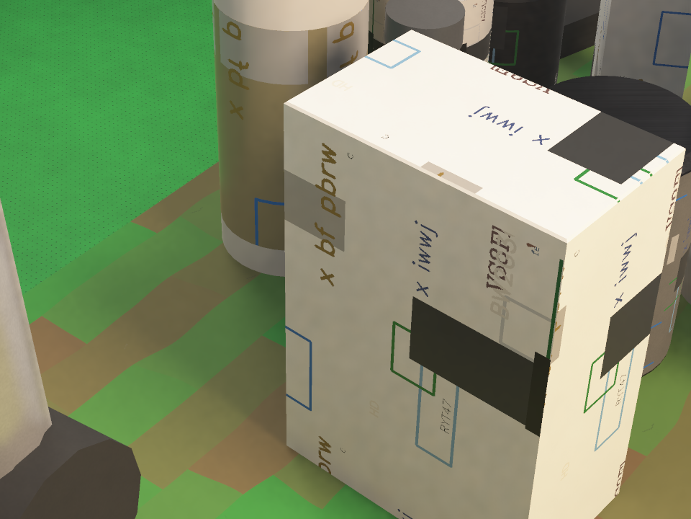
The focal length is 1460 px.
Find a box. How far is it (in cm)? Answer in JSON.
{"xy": [468, 285], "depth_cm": 45.8}
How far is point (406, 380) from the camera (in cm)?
50.3
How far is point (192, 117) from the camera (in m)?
2.029
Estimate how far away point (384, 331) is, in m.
0.498
